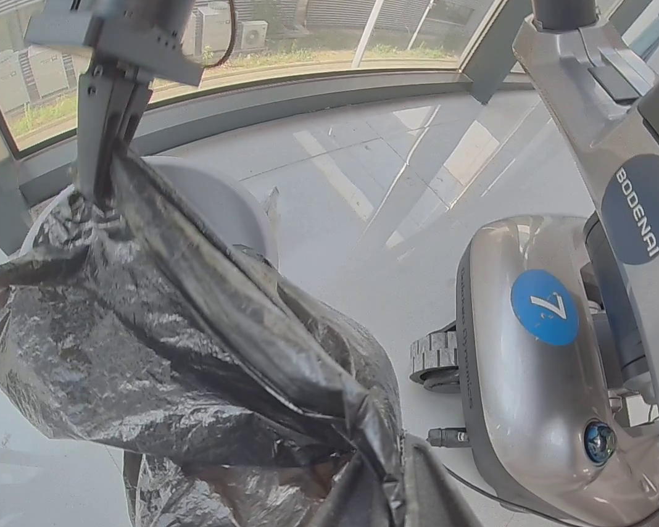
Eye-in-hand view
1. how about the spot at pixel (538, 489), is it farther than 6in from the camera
yes
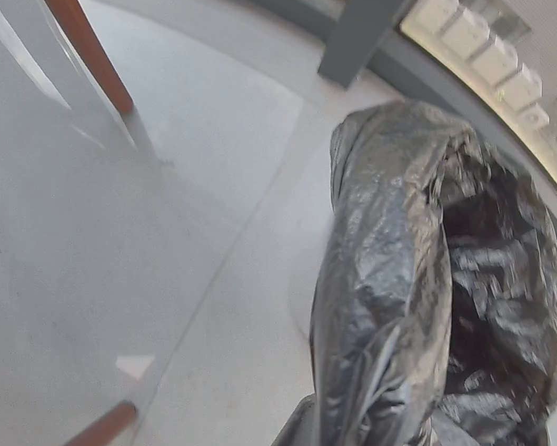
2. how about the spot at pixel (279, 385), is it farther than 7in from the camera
yes
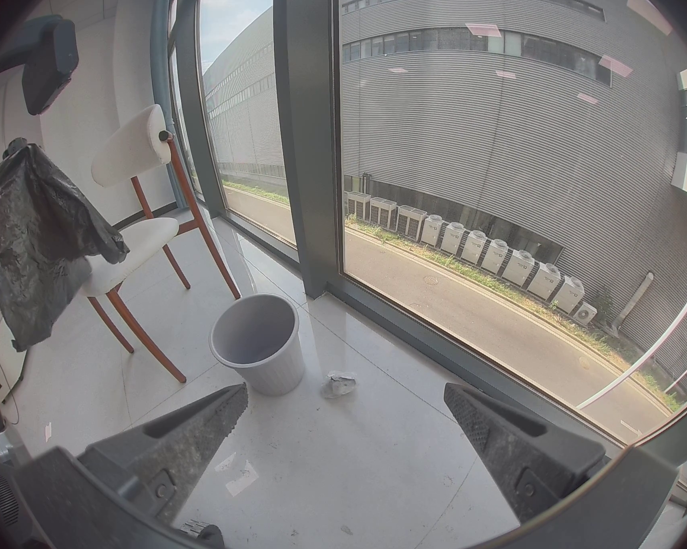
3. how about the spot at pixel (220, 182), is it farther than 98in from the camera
no
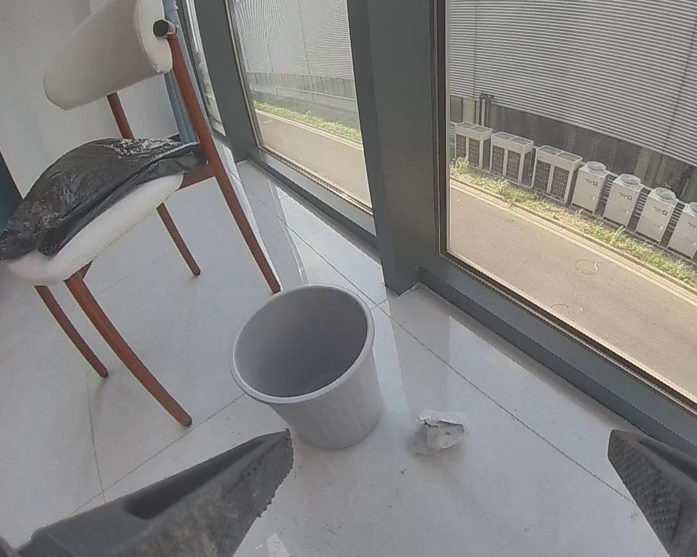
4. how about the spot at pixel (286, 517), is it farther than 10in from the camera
yes
